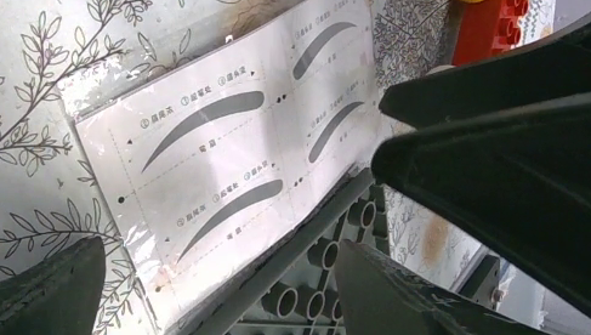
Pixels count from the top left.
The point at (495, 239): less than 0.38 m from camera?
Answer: Yes
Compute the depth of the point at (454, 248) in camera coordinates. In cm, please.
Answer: ~40 cm
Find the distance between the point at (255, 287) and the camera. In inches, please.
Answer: ~8 in
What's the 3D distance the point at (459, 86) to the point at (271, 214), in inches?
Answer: ~4 in
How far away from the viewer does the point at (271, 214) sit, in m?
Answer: ~0.21 m
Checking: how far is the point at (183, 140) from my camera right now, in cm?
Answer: ~17 cm
